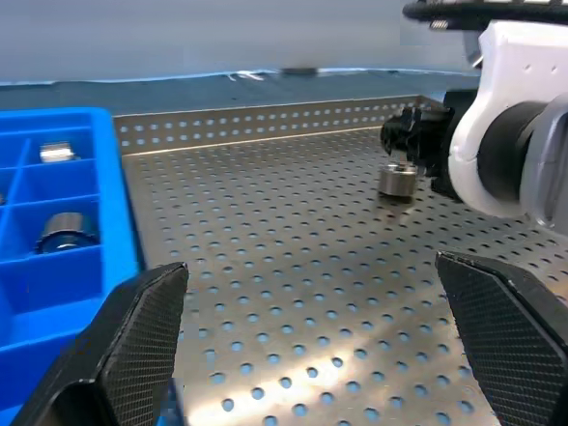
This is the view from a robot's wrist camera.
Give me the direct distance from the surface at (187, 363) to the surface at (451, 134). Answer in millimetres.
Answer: 180
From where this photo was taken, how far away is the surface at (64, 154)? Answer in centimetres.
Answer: 29.5
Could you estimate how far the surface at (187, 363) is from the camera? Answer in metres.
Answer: 0.199
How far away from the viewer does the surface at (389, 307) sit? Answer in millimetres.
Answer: 249
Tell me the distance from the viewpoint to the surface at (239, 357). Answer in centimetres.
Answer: 20.6
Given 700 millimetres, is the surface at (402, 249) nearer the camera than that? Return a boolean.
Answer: True
